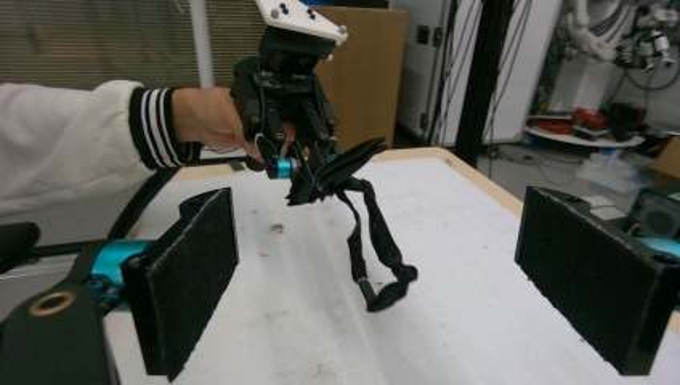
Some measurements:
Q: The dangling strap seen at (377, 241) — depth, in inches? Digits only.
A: 9.8
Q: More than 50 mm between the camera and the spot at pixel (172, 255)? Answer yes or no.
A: yes
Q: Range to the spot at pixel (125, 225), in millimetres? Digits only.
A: 436
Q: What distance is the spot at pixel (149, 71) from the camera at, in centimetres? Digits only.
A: 211.7
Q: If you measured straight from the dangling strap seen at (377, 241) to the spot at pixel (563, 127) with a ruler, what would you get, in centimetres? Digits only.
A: 293.4
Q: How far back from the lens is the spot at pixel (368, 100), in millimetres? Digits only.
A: 2038
